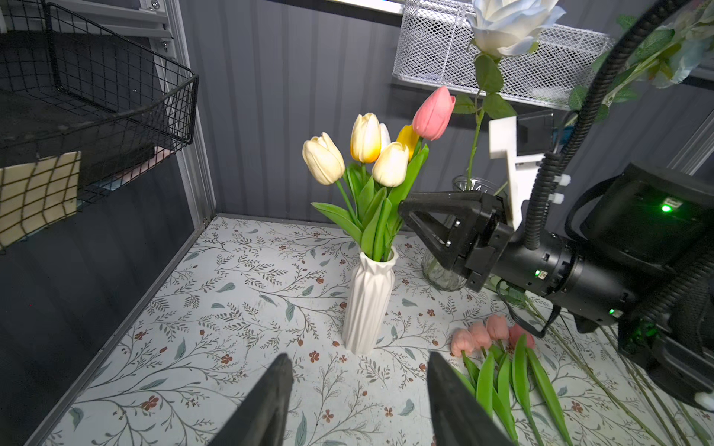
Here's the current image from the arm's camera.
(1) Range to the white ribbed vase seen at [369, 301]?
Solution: Estimated at 13.2 inches.
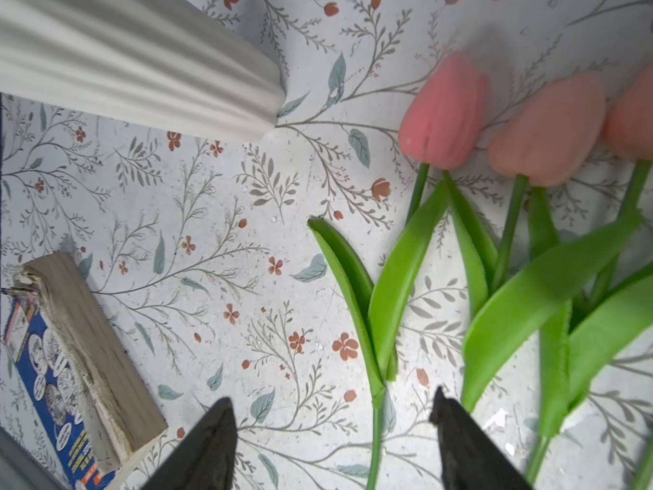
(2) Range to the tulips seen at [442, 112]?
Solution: Estimated at 5.4 inches.
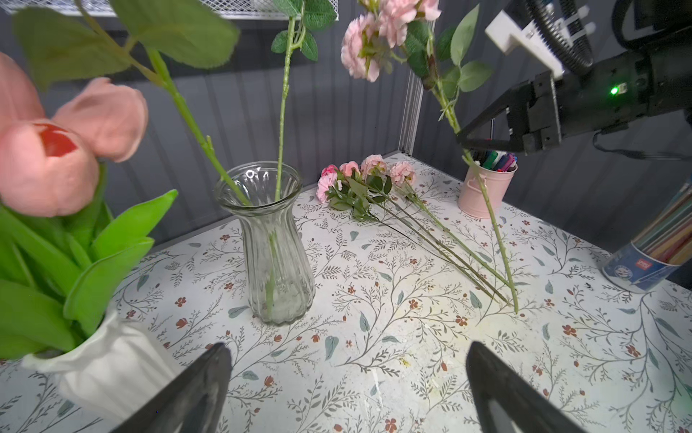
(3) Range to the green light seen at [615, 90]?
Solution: Estimated at 7.8 inches.
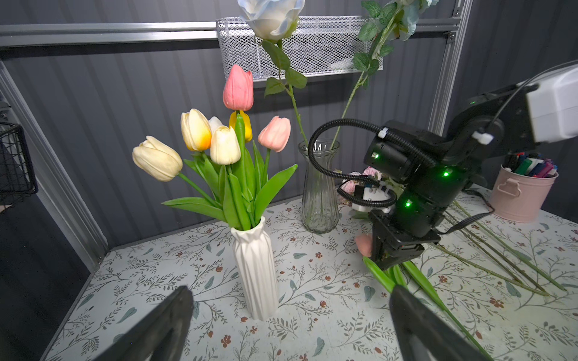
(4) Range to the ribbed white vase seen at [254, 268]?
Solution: Estimated at 11.8 inches.
